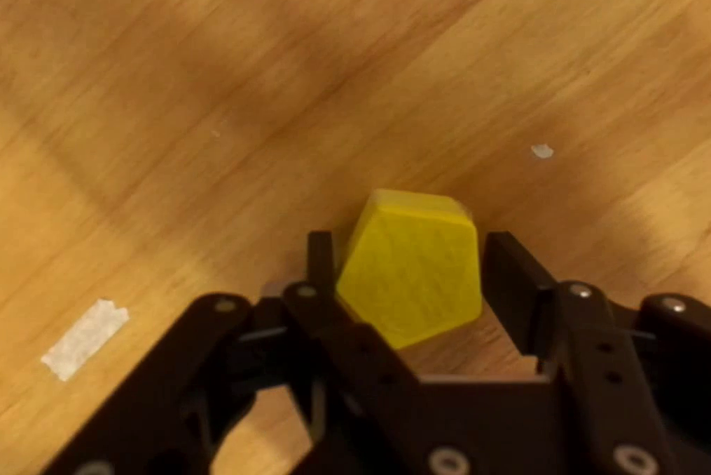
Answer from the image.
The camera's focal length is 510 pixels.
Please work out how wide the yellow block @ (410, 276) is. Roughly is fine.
about 4cm
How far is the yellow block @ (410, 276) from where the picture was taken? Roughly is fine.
about 15cm
